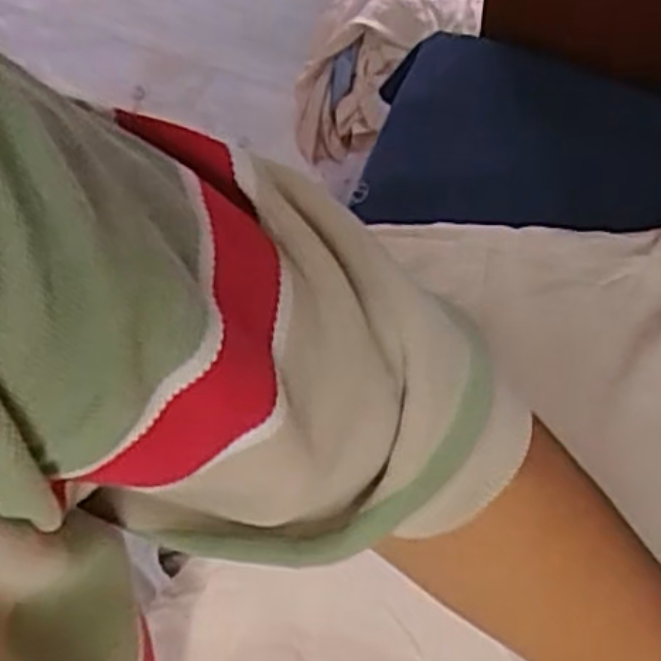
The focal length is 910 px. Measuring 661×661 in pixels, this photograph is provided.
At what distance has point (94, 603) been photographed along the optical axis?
10.04 inches

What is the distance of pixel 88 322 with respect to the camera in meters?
0.17

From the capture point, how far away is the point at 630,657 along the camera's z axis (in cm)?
28.0

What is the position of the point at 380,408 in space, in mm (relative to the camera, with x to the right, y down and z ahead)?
(13, 20, 234)

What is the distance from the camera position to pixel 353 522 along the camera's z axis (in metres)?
0.26

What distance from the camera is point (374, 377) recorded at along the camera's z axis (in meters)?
0.23

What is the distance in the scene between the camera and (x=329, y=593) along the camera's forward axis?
41.8cm

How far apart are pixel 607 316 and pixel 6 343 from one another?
375mm

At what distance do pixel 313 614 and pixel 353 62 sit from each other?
0.96m

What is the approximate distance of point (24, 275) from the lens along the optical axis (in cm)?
16.4

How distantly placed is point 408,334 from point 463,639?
0.734ft

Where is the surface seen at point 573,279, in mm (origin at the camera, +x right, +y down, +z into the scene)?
(135, -28, 489)

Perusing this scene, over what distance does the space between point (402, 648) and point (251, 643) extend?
0.07 m

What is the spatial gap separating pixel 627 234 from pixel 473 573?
279 mm

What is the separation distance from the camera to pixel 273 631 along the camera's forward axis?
417 mm

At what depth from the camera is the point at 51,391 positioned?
0.17 metres

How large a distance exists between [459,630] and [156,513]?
17.5 cm

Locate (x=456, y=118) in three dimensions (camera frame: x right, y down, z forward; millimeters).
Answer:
(76, -126, 535)
